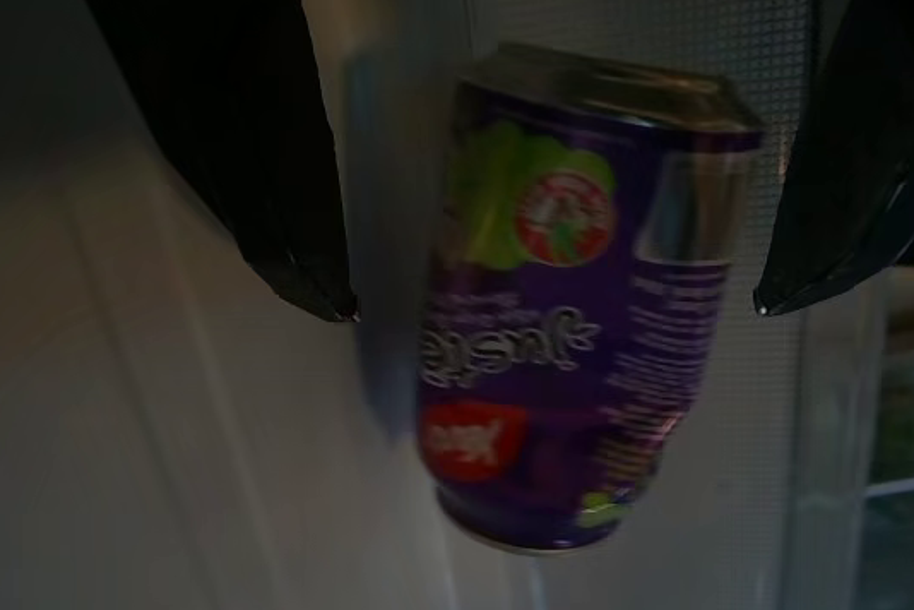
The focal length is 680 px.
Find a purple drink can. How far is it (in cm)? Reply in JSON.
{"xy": [598, 172], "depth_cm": 10.3}
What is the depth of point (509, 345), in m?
0.12
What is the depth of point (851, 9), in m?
0.07
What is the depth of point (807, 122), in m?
0.09
